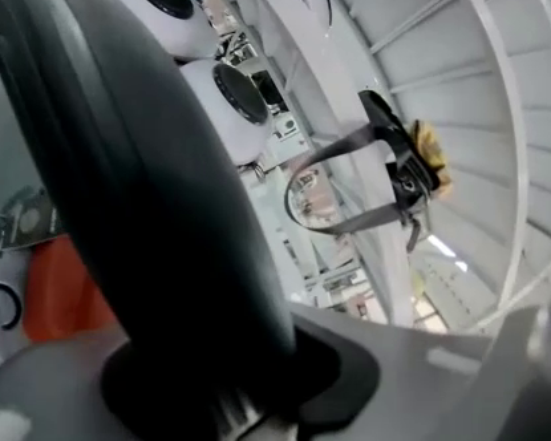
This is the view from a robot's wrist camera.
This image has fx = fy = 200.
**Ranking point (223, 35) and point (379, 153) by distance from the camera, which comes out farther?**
point (223, 35)

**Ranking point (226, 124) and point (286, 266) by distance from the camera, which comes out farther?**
point (286, 266)

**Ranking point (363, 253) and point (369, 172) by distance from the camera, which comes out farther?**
point (363, 253)

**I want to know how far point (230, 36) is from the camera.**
0.69m

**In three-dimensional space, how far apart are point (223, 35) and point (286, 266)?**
1.16m

